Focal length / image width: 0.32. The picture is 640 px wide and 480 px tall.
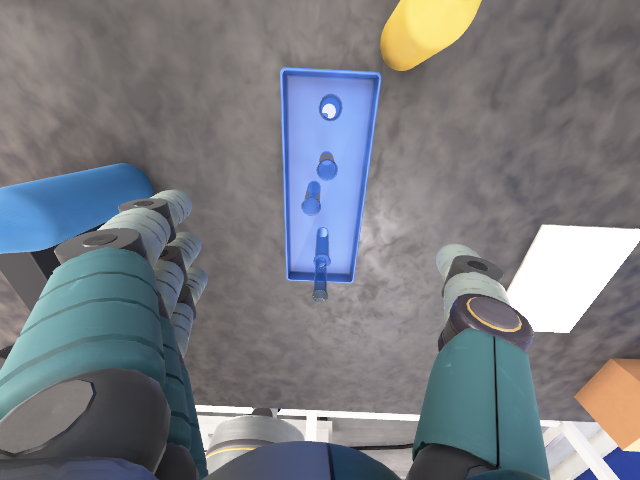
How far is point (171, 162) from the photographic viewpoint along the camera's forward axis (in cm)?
40.0

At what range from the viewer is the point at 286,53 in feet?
1.07

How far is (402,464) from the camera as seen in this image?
8.940ft

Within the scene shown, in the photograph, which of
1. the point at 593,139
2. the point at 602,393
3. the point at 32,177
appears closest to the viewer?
the point at 593,139

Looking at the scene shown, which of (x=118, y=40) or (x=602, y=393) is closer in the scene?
(x=118, y=40)

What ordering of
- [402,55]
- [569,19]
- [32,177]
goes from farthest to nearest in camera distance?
[32,177] > [569,19] > [402,55]

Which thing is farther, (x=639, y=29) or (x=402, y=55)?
(x=639, y=29)

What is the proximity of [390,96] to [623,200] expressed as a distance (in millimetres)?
473

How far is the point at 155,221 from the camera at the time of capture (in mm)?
133

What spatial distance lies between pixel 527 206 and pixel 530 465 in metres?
0.50

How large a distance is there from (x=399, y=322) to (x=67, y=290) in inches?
23.50

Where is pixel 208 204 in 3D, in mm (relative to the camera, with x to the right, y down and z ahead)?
(-211, -67, 434)

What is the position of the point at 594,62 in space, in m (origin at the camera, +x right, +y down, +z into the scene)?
(0.391, -0.253, 0.326)

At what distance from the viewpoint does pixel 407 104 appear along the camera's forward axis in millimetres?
354

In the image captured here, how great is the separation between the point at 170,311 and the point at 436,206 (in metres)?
0.44

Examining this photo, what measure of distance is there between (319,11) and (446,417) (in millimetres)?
434

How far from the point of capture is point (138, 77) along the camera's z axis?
13.54 inches

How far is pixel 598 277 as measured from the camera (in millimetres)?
487

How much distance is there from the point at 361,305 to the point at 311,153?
1.173ft

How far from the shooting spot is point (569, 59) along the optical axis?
325 mm

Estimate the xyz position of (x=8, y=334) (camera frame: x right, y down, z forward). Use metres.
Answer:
(-0.831, 0.252, 0.611)

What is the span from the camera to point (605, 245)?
45.2 centimetres
